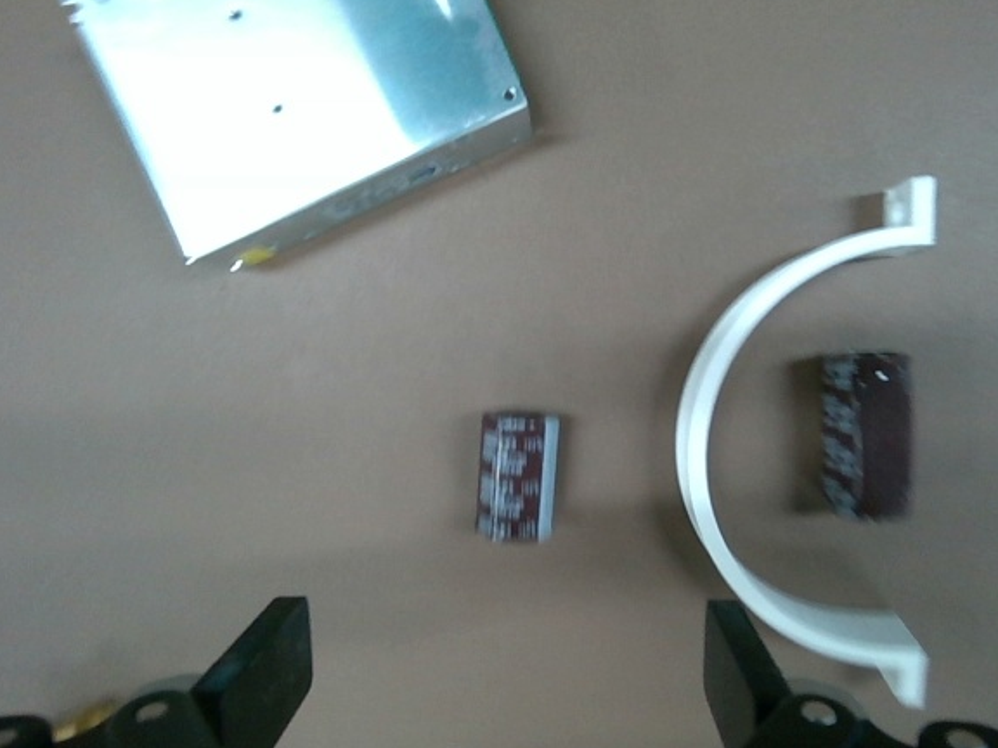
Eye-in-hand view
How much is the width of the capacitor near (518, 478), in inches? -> ~1.2 inches
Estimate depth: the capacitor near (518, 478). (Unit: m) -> ~0.251 meters
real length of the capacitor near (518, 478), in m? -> ~0.050 meters
